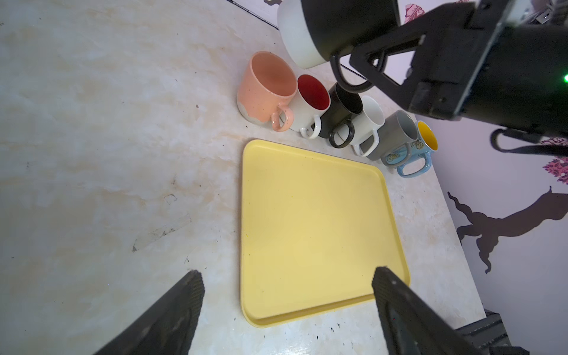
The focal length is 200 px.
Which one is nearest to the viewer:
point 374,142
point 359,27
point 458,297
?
point 359,27

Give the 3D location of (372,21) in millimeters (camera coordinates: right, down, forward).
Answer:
(72, -117, 168)

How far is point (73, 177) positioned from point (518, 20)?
0.416 meters

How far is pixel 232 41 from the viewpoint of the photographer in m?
0.446

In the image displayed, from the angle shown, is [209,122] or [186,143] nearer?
[186,143]

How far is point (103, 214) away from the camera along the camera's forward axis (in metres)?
0.234

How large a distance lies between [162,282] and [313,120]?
0.332 metres

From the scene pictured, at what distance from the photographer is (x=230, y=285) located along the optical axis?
0.272 metres

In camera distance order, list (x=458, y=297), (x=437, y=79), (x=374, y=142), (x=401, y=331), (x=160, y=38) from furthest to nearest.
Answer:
(x=458, y=297)
(x=374, y=142)
(x=160, y=38)
(x=437, y=79)
(x=401, y=331)

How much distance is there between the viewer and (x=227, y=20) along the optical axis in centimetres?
46.2

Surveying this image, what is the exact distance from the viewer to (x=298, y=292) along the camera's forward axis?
0.312 meters

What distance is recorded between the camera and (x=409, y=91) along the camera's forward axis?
15.6 cm

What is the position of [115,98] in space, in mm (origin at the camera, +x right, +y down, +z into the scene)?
(-247, -95, 284)

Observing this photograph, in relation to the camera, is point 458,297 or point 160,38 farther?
point 458,297

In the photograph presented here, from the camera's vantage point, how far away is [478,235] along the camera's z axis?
2.143ft

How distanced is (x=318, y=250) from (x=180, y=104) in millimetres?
334

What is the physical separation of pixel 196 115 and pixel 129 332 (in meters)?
0.327

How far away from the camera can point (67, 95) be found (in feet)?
0.845

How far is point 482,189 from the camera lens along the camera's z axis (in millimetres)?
663

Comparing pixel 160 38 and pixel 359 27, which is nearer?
pixel 359 27

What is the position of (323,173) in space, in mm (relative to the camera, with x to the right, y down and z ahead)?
(80, 8, 434)

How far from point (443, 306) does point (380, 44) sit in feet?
1.933

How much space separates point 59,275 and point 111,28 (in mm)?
337
